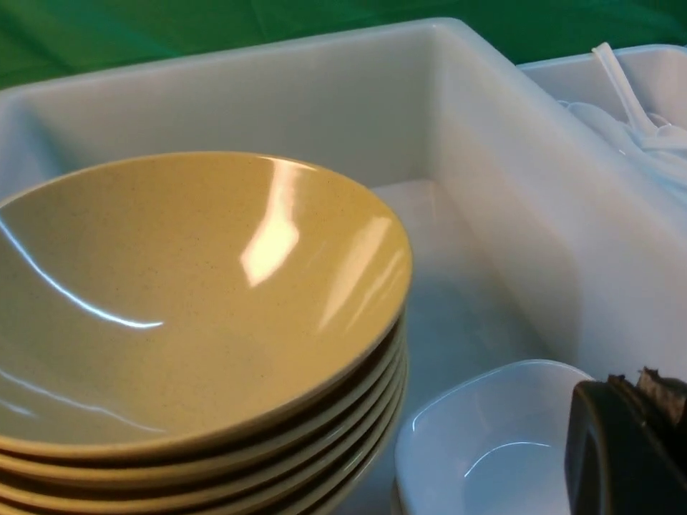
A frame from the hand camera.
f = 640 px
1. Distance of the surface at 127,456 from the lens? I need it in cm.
Roughly 21.2 cm
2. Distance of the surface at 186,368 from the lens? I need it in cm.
Roughly 35.2 cm
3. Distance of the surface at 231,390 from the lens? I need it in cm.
Roughly 33.3 cm
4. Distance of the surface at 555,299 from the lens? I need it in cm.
Roughly 41.8 cm
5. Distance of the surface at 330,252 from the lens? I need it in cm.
Roughly 35.4 cm
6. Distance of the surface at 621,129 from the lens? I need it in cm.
Roughly 55.6 cm
